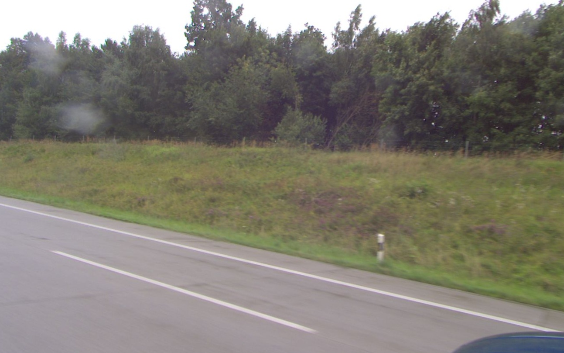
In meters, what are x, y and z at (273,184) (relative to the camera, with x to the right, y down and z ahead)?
(-0.46, 0.43, 24.02)

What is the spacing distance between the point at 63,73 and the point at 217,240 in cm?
5679

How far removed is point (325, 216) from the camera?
19.5 m

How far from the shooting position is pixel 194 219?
21.4 meters

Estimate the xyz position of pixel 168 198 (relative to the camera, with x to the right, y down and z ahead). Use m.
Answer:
(-6.24, 1.18, 24.32)

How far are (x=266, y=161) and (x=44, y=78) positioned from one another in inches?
1818

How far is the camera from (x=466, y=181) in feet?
67.8

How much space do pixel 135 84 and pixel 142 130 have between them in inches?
227

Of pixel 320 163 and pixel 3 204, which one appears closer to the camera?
pixel 3 204

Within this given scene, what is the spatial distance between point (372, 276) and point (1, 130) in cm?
6851

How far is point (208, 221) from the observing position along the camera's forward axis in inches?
824

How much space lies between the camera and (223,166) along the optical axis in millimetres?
29123

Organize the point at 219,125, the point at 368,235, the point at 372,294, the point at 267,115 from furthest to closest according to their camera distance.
1. the point at 267,115
2. the point at 219,125
3. the point at 368,235
4. the point at 372,294

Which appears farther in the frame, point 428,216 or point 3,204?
point 3,204

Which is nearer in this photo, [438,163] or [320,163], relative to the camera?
[438,163]

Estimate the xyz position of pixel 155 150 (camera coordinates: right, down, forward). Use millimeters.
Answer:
(-10002, -1901, 35358)

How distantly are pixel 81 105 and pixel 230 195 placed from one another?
4339 cm

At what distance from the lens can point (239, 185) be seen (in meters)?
24.5

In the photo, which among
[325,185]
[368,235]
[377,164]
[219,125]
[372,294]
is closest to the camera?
[372,294]

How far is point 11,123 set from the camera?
6403 cm

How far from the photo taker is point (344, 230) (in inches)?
677

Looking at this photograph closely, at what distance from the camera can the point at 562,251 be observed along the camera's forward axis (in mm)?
13569

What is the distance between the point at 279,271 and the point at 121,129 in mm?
45940
